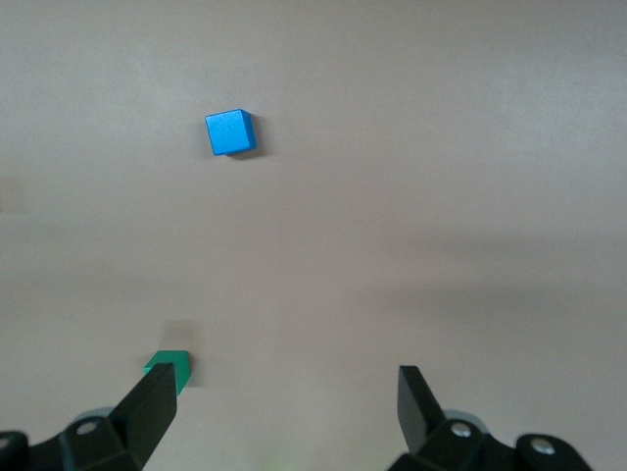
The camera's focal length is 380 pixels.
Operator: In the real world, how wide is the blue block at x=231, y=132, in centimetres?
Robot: about 5.5 centimetres
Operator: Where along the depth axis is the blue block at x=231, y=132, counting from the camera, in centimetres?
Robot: about 47.5 centimetres
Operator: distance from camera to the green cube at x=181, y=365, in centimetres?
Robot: about 58.5 centimetres
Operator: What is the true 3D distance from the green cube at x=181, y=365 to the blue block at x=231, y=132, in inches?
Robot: about 14.3 inches
